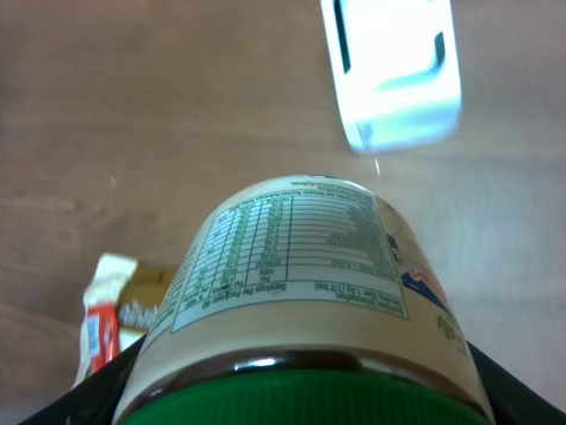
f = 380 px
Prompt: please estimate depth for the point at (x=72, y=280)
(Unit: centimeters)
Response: 40.5

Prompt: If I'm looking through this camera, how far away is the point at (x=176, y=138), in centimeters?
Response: 39.7

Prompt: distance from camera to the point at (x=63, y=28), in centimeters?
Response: 47.3

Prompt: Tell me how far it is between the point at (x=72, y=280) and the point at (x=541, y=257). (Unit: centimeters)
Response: 43.3

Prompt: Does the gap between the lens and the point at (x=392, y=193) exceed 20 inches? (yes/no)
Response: No.

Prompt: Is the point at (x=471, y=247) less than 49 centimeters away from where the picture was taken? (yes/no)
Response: Yes.

